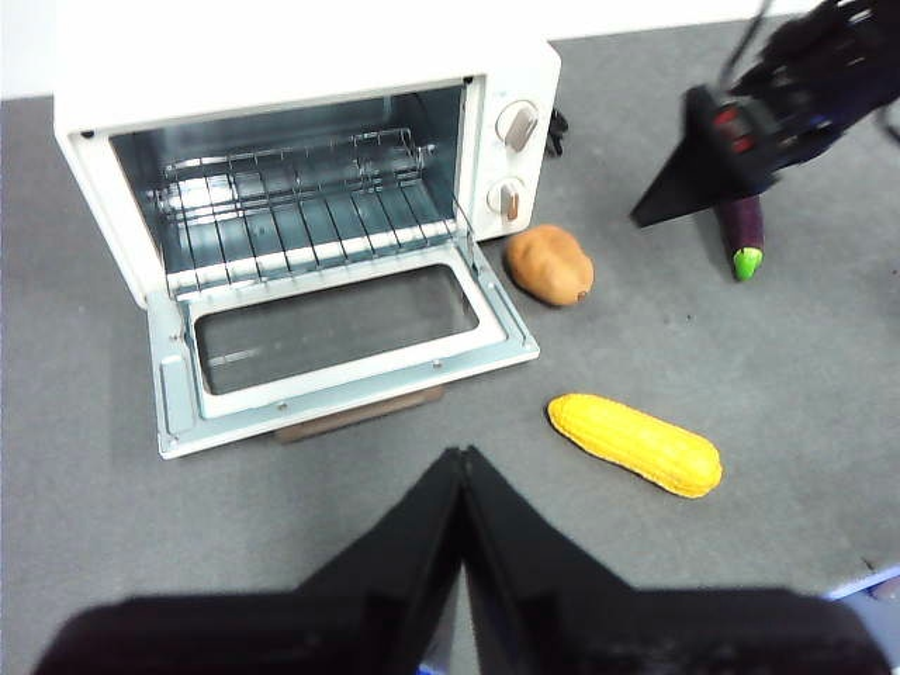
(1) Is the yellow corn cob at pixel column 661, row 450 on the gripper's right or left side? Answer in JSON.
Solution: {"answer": "right"}
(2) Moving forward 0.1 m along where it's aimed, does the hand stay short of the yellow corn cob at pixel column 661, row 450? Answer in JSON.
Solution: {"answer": true}
